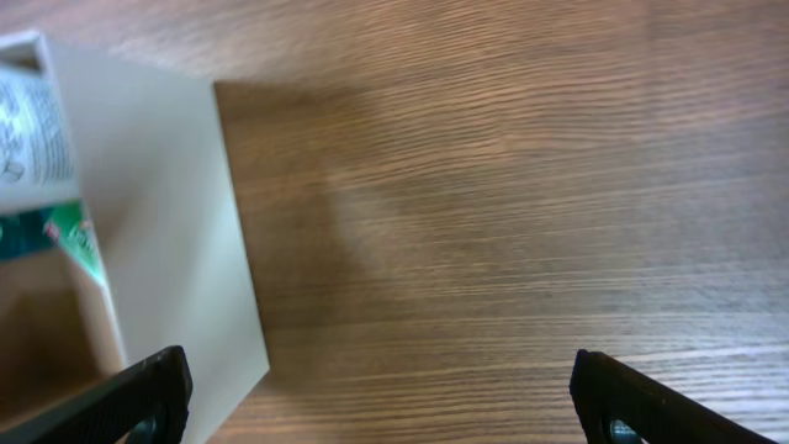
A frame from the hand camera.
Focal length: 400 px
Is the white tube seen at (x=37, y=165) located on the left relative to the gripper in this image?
yes
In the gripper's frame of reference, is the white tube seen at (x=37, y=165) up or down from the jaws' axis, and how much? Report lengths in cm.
2.8 cm up
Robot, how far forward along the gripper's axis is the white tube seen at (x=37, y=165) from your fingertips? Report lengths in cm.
7.0 cm
